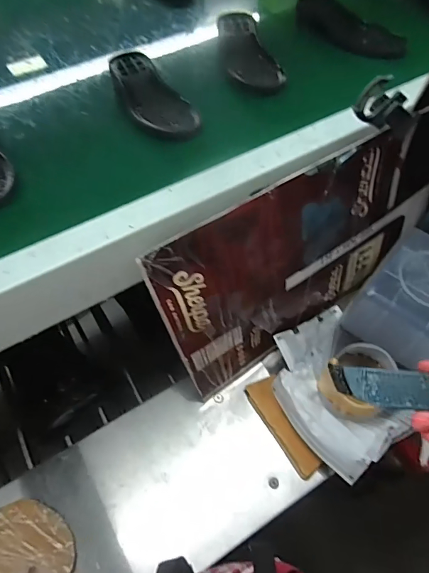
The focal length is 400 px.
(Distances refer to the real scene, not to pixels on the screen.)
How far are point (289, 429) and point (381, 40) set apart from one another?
0.601 metres

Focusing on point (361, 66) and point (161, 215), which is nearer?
point (161, 215)

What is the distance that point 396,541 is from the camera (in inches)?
37.31

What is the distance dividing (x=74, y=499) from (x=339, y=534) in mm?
793

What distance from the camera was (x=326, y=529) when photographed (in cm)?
106.9

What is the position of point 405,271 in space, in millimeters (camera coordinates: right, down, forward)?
(260, -21, 538)

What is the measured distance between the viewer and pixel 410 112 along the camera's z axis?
1.516 ft

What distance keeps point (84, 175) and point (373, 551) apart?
108.3cm

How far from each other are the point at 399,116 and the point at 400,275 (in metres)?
0.200

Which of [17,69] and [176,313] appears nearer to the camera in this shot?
[176,313]

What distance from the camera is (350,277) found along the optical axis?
663mm

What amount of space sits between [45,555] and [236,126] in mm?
622

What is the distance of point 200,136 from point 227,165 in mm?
102

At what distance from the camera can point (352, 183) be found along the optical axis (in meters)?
0.498

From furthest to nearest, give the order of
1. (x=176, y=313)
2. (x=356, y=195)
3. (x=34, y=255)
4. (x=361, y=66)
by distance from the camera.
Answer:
1. (x=361, y=66)
2. (x=356, y=195)
3. (x=176, y=313)
4. (x=34, y=255)

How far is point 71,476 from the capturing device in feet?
1.915

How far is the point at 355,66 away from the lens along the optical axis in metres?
0.586

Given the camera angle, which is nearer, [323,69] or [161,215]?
[161,215]

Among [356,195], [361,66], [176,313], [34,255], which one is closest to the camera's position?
[34,255]

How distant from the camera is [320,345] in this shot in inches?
25.36

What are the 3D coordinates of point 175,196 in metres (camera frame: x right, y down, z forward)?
(-0.042, -0.096, 0.422)

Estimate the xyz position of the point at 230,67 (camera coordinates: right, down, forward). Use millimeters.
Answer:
(23, -314, 569)

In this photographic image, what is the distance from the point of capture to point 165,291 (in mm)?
441
